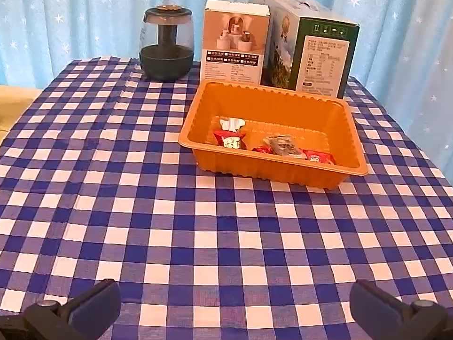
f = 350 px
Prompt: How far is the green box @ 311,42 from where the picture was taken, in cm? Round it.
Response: 61 cm

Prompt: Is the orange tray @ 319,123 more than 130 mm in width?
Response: Yes

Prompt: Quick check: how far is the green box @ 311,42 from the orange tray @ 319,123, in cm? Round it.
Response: 16 cm

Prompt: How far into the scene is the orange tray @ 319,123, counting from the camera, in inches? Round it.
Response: 25 in

